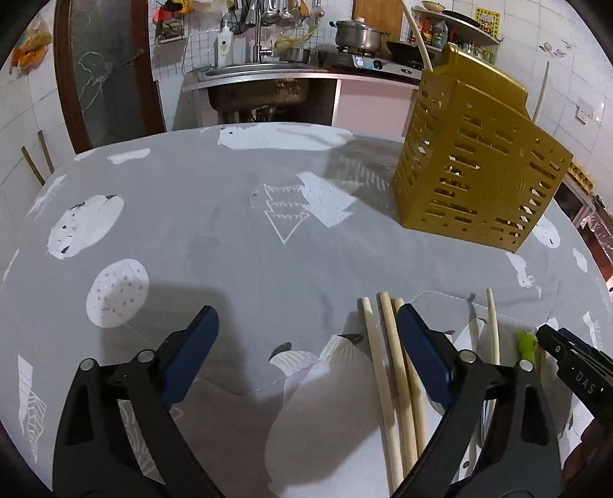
Input: I'd like to know which is nearer the camera: the grey patterned worktop at (230,249) or the surface at (384,351). Tell me briefly.
Output: Should be the surface at (384,351).
Input: What is the depth value of the surface at (125,130)? Tell me briefly.
Output: Roughly 0.980 m from the viewpoint.
Input: How far is the surface at (210,294) from where the picture was taken? Tell me briefly.
Output: The surface at (210,294) sits about 0.137 m away.
